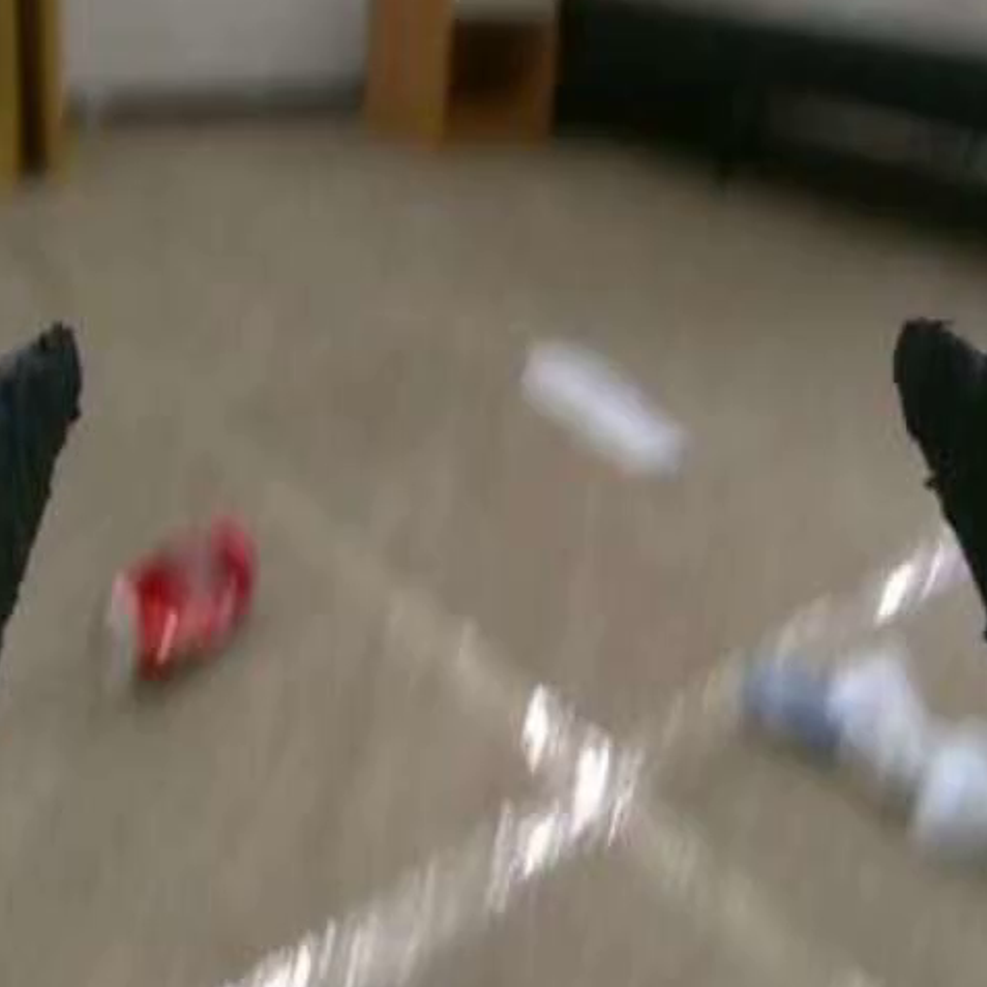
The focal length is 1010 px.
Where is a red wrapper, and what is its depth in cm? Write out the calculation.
Pixel: (178, 607)
Edge pixels: (107, 639), (255, 569)
Apparent size = √((255 - 107)² + (639 - 569)²) = 164 px
Actual size ≈ 12.3 cm
Distance from the camera = focal length · actual size / apparent size = 1010 · 12.3 / 164 = 75.8 cm
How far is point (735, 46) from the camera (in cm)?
226.0
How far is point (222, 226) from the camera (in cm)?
170.8
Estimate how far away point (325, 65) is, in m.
2.654
